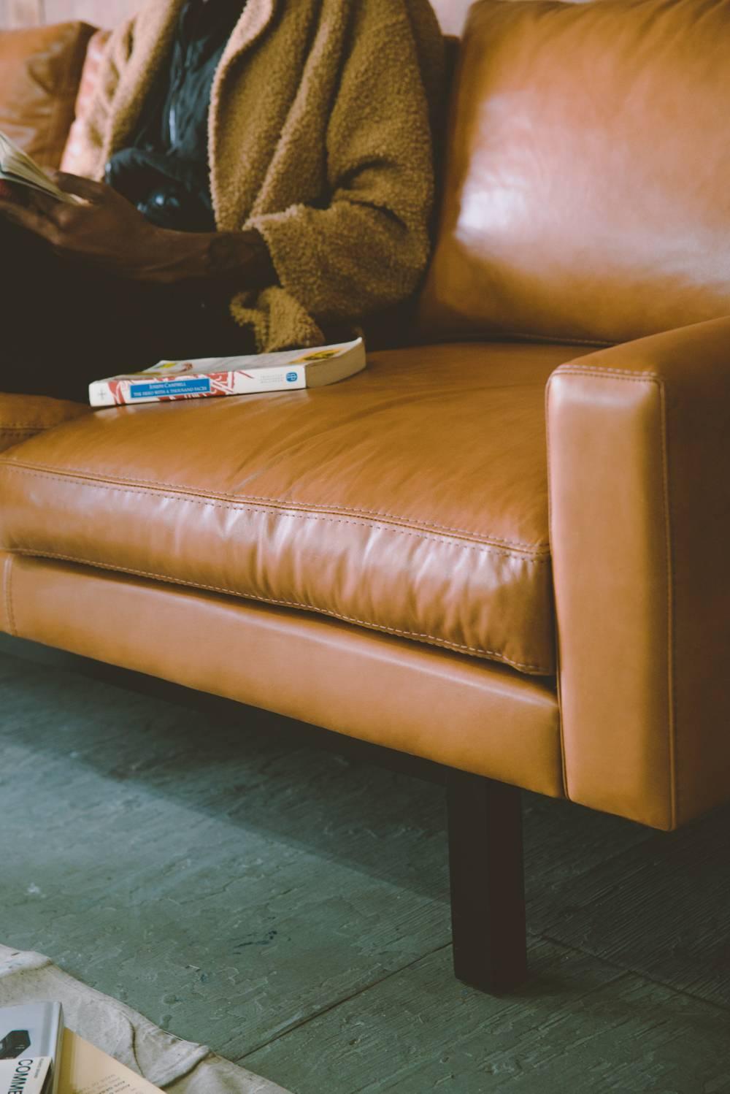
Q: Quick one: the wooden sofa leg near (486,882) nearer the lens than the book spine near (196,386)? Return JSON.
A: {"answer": true}
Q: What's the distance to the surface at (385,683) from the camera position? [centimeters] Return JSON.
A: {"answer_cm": 160.2}
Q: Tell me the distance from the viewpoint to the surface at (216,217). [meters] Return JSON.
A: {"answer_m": 2.192}
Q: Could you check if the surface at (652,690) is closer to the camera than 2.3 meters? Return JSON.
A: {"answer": true}
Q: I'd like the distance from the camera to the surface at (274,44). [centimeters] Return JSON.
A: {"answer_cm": 215.7}
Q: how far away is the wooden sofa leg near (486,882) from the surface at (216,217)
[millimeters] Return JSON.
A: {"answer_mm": 946}
